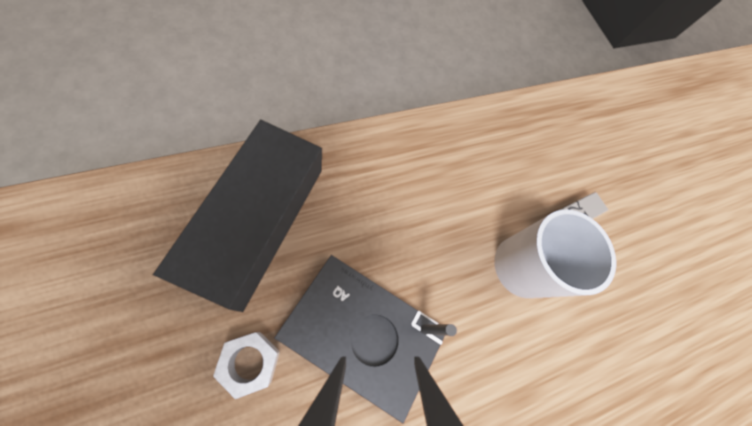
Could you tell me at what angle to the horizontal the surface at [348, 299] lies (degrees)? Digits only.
0

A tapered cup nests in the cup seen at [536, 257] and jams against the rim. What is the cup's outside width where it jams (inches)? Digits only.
2.0

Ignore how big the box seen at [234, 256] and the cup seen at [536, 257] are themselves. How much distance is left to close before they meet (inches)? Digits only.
6.1

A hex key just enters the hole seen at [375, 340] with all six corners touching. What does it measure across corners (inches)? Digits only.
1.3

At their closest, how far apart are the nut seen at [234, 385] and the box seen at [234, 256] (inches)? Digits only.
0.6

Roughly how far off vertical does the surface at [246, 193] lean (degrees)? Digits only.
90

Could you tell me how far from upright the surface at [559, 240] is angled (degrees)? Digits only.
3

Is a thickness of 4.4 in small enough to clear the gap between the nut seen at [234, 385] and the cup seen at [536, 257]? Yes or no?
yes

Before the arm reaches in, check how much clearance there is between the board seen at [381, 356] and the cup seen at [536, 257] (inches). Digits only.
2.4

